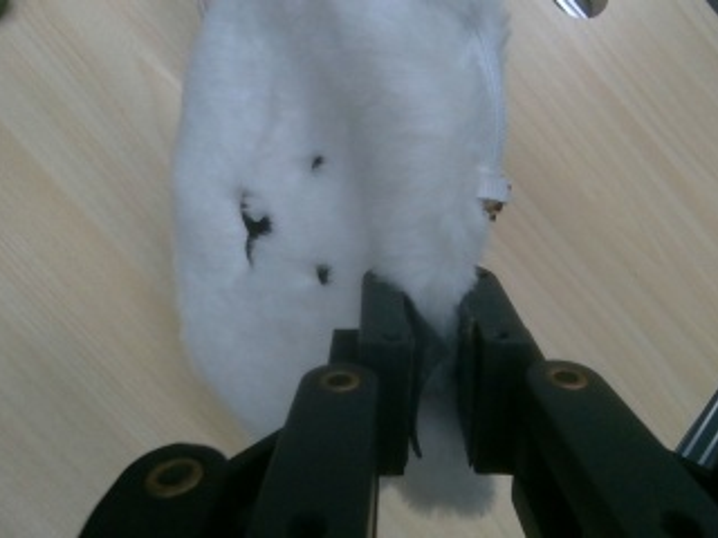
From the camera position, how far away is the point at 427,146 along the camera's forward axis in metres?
0.091

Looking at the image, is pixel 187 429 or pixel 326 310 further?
pixel 187 429

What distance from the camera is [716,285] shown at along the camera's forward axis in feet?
0.977

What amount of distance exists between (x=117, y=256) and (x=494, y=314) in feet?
0.687

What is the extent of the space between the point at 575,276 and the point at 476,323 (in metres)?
0.226

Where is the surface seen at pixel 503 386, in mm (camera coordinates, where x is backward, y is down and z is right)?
(-76, 18, 23)

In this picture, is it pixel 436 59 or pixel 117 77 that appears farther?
pixel 117 77

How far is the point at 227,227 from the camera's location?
0.154 meters

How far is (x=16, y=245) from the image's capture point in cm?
23.3

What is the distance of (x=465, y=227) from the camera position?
0.305 ft

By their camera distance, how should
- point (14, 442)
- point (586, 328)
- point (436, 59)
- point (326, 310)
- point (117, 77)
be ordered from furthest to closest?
point (586, 328)
point (117, 77)
point (14, 442)
point (326, 310)
point (436, 59)

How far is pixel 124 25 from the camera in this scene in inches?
9.94

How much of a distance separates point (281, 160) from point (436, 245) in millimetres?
65

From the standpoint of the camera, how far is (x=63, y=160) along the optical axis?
0.240m

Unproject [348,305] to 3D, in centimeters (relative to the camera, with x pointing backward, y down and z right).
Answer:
(-12.5, 0.9, -0.2)

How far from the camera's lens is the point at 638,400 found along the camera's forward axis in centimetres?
27.9

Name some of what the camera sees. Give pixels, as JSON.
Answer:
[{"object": "fur", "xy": [333, 169]}]

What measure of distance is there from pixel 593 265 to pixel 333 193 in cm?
21.6
